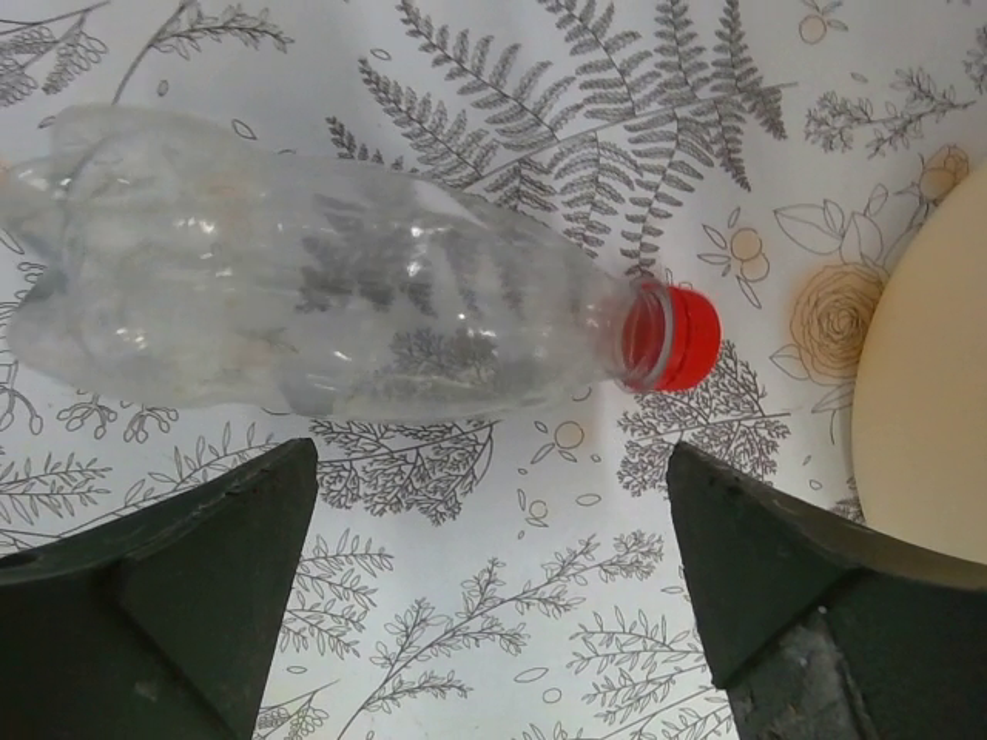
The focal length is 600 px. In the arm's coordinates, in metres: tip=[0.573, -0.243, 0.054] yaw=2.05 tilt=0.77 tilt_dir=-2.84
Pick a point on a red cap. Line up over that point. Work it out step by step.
Red cap: pixel (694, 350)
Where the gripper would land: (470, 426)
Gap right in the picture ≈ 0.055 m
Gap up in the picture ≈ 0.026 m
Picture right, in the arm's axes = (cos(yaw), sin(yaw)) = (cos(2.05), sin(2.05)) = (-0.461, 0.887)
Picture up, in the arm's axes = (-sin(yaw), cos(yaw)) = (-0.887, -0.461)
Move = gap right × picture right + gap up × picture up = 0.055 × (-0.461, 0.887) + 0.026 × (-0.887, -0.461) = (-0.048, 0.037) m
Target = tip + move = (0.573, -0.243) + (-0.048, 0.037) = (0.525, -0.206) m
Length of the move = √((-0.048)² + 0.037²) = 0.061 m
Lined up to begin with (within 0.02 m)? 0.061 ≥ 0.02, so no
